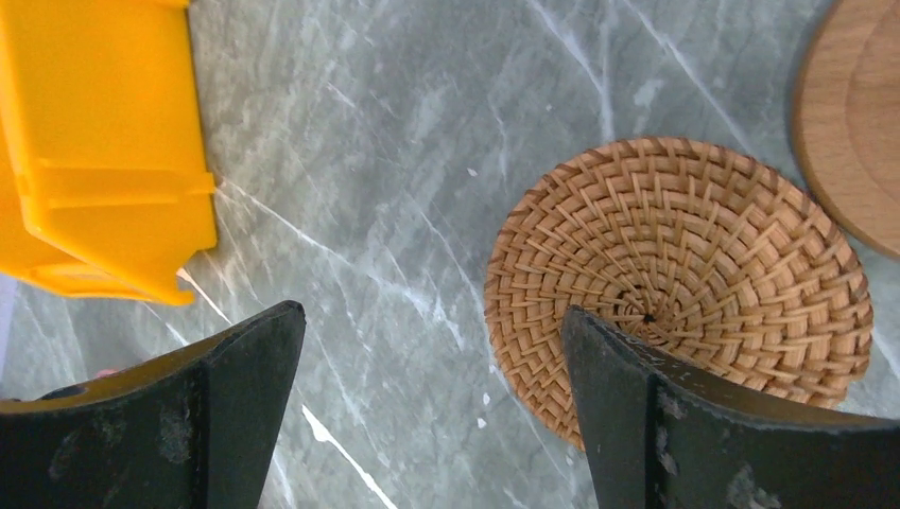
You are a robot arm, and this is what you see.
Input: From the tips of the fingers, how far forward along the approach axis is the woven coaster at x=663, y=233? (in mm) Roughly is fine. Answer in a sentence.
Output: It's 11 millimeters.
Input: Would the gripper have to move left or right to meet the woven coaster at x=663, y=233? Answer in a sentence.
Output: For the woven coaster at x=663, y=233, it's right.
